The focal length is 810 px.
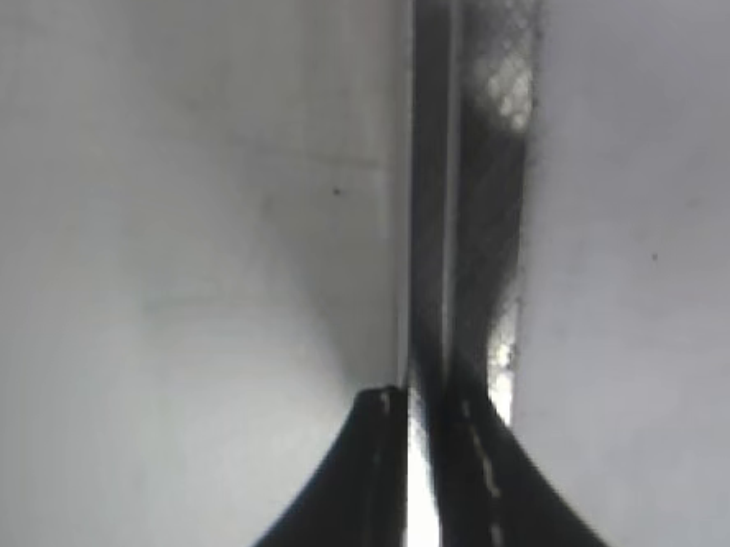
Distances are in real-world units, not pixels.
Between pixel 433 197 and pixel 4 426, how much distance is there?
0.07 meters

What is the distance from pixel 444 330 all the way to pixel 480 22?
0.05 m

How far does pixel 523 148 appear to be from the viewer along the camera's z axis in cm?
11.5

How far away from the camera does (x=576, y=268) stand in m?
0.12

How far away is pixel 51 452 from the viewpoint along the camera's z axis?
129mm

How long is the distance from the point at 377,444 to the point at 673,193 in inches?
2.28

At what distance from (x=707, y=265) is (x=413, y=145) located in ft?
0.16

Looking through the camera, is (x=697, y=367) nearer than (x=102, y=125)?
No

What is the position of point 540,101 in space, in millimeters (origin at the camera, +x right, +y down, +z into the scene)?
(25, -24, 112)

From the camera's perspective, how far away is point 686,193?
119mm

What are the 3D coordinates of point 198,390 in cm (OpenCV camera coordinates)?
(-2.5, 1.8, 12.4)

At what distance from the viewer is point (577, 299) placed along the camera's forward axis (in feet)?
0.41

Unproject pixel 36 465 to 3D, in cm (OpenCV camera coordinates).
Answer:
(-5.1, 3.0, 13.1)

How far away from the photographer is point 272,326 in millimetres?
122

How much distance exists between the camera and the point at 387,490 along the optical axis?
0.09m

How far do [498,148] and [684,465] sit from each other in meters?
0.07

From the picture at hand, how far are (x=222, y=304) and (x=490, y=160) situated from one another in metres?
0.04

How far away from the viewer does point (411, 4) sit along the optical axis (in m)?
0.11

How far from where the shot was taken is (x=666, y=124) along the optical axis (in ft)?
0.38
